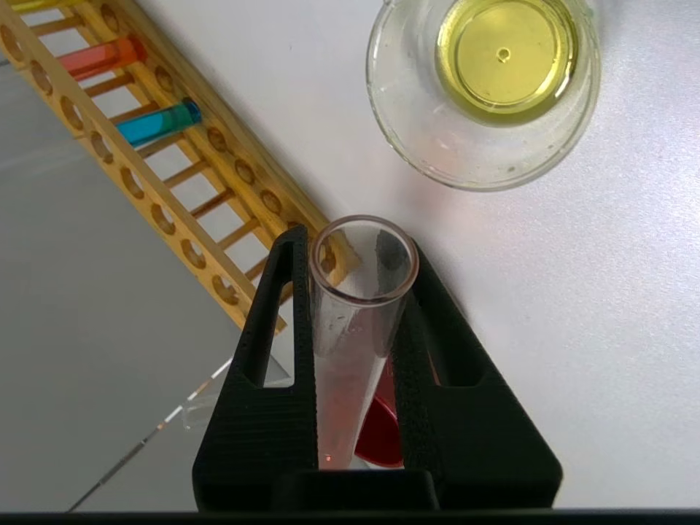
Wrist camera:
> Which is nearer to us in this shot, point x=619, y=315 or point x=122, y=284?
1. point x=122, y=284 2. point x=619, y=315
2
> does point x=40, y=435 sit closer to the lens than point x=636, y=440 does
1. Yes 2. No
2
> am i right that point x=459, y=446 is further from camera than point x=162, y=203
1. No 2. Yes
1
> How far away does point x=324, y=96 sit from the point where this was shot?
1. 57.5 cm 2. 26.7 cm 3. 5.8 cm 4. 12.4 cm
2
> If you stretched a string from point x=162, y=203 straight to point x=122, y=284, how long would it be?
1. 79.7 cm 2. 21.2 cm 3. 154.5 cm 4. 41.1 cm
2
